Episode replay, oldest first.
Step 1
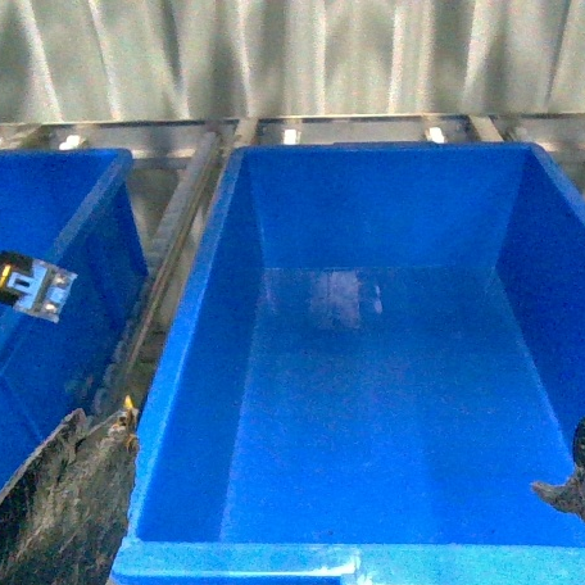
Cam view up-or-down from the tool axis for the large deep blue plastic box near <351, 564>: Down.
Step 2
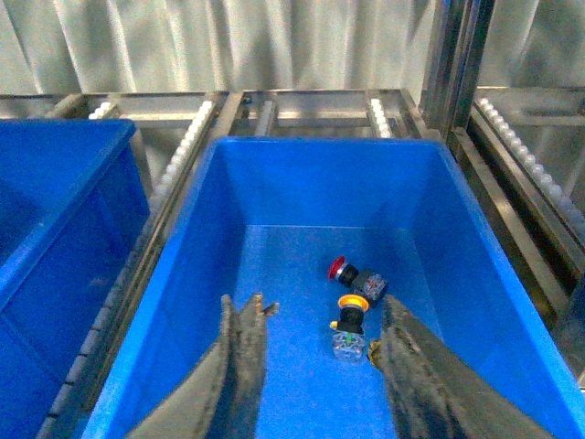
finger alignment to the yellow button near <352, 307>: Right: 2.6 inches / down: 10.1 inches.
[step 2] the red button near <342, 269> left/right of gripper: Right.
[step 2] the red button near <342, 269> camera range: 20.6 inches.
